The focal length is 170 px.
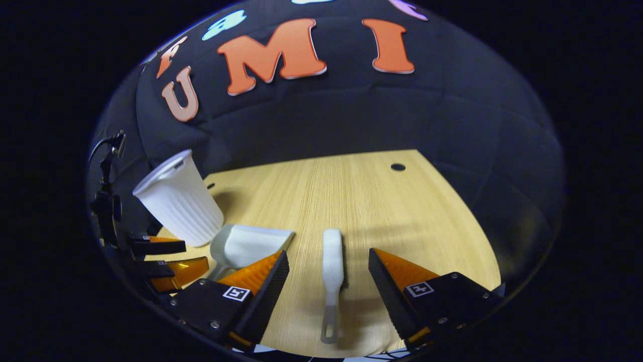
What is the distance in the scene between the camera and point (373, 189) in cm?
38.2

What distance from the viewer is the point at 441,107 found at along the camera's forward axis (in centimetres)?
36.6

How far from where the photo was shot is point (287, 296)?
0.196 meters

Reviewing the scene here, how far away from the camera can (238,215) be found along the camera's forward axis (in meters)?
0.372

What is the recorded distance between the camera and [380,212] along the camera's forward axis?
322 mm

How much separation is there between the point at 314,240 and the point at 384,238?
13.1 cm

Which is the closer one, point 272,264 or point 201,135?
point 272,264

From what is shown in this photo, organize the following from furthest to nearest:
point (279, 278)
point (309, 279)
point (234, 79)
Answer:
point (234, 79), point (309, 279), point (279, 278)

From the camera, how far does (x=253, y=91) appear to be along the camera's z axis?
1.147 feet

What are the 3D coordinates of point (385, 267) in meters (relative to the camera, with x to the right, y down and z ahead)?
(0.046, 0.067, 0.096)

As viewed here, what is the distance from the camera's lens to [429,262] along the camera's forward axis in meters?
0.203

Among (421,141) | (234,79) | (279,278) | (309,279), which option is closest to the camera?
(279,278)

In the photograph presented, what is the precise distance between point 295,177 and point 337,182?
0.130 metres

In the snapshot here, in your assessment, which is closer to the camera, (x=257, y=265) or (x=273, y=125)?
(x=257, y=265)

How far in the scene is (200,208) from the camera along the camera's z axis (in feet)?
0.900

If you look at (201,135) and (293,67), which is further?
(201,135)

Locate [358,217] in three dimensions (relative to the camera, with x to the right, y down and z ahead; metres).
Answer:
(0.075, 0.075, 0.320)

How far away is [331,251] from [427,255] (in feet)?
0.577

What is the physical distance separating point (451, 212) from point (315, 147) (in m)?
0.444

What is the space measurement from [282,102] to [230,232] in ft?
1.319

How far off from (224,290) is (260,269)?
4.1 cm

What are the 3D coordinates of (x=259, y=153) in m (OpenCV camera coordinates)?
(-0.210, -0.122, 0.509)

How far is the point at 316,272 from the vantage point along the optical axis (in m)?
0.232
